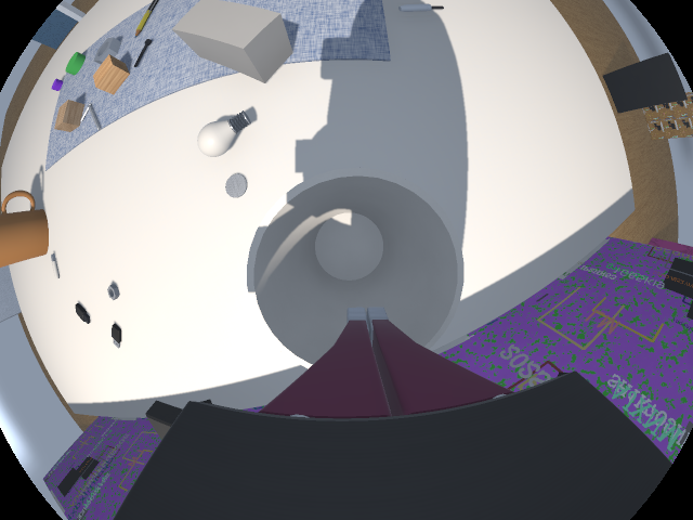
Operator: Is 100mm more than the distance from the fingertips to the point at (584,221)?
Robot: No.
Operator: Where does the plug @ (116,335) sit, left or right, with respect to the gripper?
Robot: Left.
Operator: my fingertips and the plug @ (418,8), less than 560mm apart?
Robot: Yes.
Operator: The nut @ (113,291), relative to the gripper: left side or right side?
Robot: Left.
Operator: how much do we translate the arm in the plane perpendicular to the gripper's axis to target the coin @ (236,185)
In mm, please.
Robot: 98mm to the left; 71mm up.
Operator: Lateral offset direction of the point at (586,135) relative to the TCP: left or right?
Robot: Right.
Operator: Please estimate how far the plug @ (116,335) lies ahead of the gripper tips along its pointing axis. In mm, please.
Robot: About 72mm.
